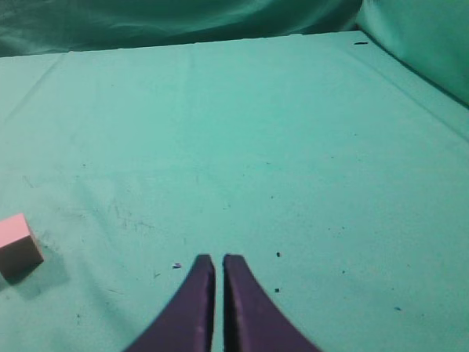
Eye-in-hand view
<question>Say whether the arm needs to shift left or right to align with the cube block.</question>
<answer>left</answer>
